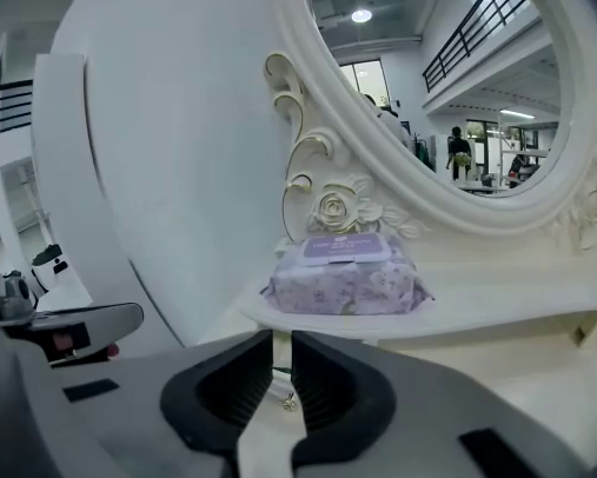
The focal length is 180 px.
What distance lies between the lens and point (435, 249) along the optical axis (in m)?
0.228

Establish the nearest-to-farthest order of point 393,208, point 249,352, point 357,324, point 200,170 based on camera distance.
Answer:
point 249,352 → point 357,324 → point 393,208 → point 200,170

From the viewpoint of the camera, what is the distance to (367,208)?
23.8 cm

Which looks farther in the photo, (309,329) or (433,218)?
(433,218)

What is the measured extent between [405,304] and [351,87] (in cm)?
24.7

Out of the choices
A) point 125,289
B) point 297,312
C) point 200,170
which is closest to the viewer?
point 297,312

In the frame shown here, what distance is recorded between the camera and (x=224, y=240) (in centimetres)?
39.2

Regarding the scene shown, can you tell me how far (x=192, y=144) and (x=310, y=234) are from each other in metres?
0.312

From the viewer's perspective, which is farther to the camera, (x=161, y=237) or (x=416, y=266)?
(x=161, y=237)

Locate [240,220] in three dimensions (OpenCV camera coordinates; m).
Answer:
(-0.119, -0.038, 0.356)

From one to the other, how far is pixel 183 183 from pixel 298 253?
348 mm

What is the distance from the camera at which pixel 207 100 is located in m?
0.267

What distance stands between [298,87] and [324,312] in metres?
0.279

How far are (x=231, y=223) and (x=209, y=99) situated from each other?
0.255 m

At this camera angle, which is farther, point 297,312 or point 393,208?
point 393,208

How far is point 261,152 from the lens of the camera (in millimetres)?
286

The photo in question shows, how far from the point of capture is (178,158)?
0.338 metres

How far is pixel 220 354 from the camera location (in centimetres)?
6.8

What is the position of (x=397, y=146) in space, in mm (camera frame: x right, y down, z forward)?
(118, -109, 186)

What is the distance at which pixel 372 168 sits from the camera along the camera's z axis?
20.9 cm

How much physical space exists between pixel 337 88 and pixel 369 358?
25.6 centimetres

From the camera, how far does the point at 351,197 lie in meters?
0.231

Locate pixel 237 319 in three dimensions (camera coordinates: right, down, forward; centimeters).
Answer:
(-12.1, 16.2, 32.5)
